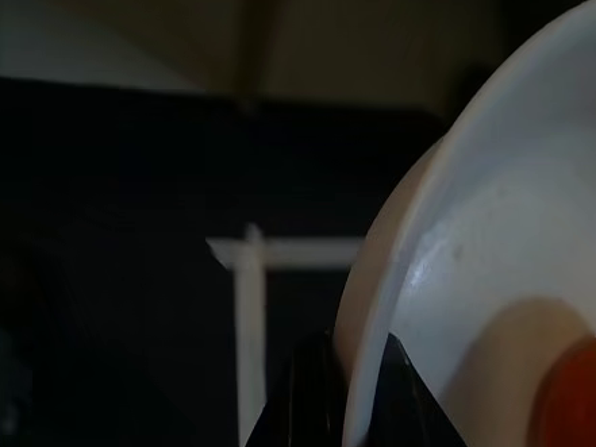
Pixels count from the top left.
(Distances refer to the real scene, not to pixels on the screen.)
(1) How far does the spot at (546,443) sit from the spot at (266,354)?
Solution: 562 mm
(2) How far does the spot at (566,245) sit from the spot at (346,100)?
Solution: 662 mm
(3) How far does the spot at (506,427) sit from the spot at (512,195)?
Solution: 56 mm
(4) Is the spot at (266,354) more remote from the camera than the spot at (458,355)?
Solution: yes
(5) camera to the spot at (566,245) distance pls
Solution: 135 mm
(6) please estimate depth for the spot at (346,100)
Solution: 772 mm
